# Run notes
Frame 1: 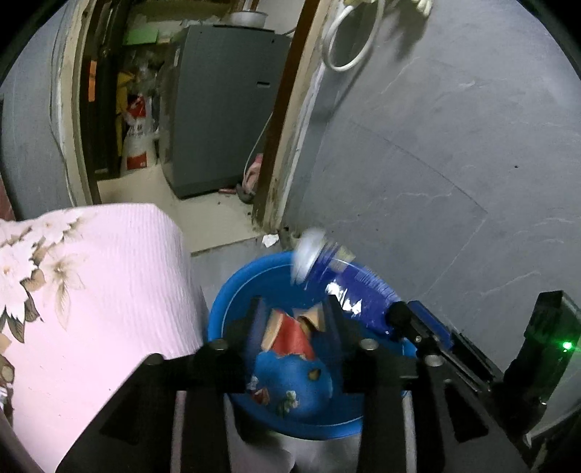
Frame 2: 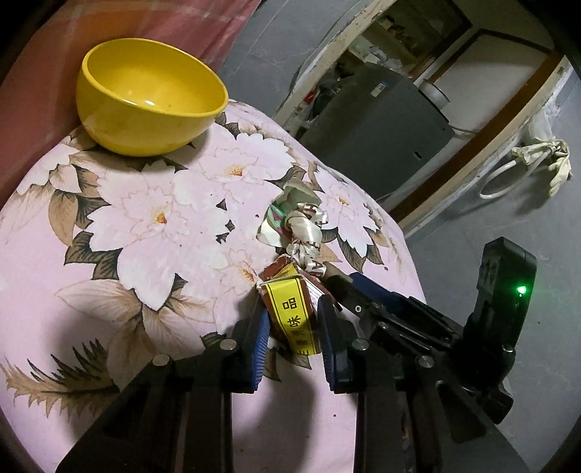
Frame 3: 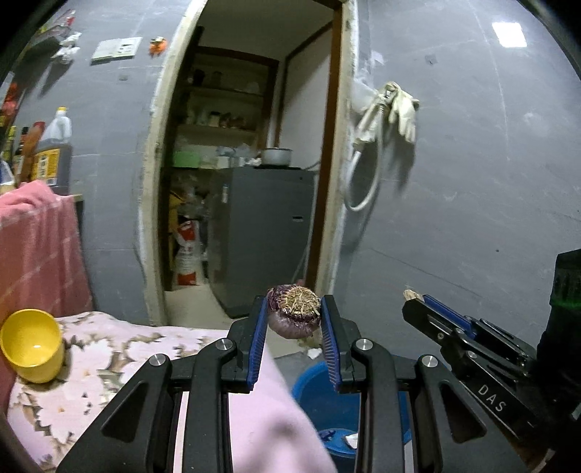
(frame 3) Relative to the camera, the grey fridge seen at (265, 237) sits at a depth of 1.193 m.
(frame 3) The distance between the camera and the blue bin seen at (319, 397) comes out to 0.453 m.
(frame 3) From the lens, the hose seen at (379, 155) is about 0.745 m away.
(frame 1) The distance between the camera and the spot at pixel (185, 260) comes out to 0.226 m.
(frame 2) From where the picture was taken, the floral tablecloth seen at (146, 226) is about 0.117 m away.
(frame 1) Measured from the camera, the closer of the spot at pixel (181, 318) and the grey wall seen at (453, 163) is the spot at pixel (181, 318).
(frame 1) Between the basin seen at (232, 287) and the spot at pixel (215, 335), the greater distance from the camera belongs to the basin seen at (232, 287).
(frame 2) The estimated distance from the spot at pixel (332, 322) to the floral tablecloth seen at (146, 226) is 0.120 m.
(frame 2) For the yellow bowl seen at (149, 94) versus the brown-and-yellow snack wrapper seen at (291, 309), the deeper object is the yellow bowl.
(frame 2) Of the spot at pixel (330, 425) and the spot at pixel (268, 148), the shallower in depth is the spot at pixel (330, 425).
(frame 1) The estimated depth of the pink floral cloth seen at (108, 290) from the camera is 0.124 m.
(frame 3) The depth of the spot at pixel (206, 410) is 0.047 m.
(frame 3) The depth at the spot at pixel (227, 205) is 1.086 m.
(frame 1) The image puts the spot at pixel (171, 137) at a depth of 0.816 m.
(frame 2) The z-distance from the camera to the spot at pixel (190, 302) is 0.109 m.
